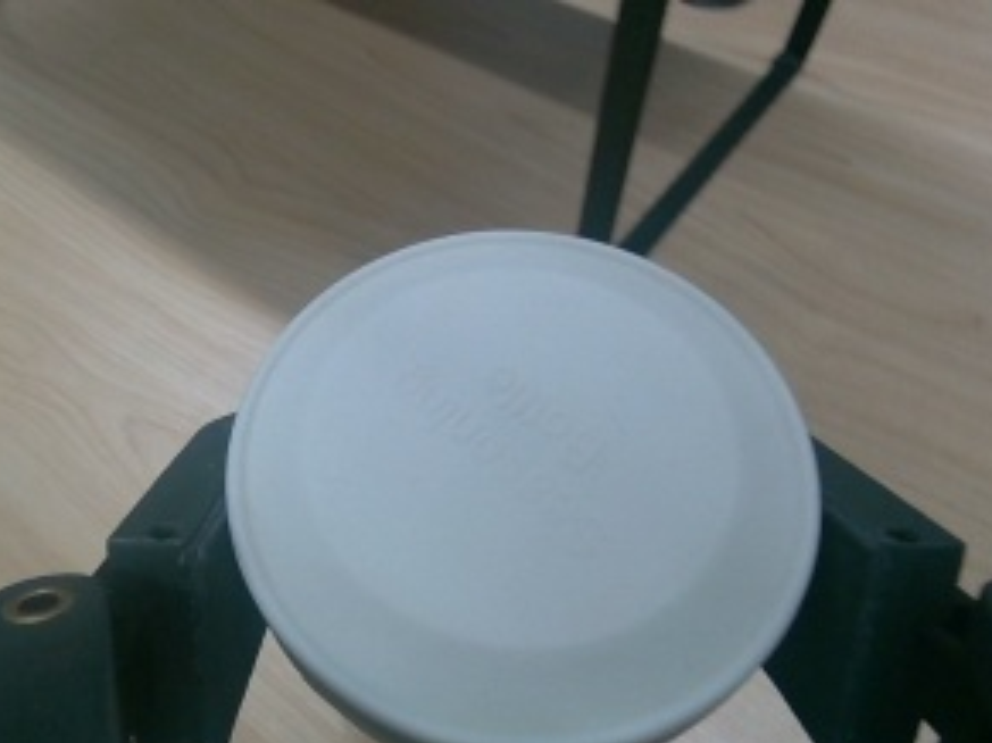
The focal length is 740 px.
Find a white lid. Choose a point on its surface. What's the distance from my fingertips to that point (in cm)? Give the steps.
Where the fingertips would meet: pixel (487, 452), depth ≈ 11.2 cm
White lid: pixel (526, 502), depth ≈ 7.8 cm
Forward = object depth - fingertip depth = 7.8 - 11.2 = -3.4 cm
Right of the fingertips ≈ 0.1 cm
Down from the fingertips ≈ 0.3 cm
Straight-line distance = sqrt(forward^2 + right^2 + down^2) = sqrt((-3.4)^2 + 0.1^2 + 0.3^2) = 3.4 cm
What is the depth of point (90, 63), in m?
0.554
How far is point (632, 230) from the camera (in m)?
0.433
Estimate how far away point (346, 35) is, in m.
0.556
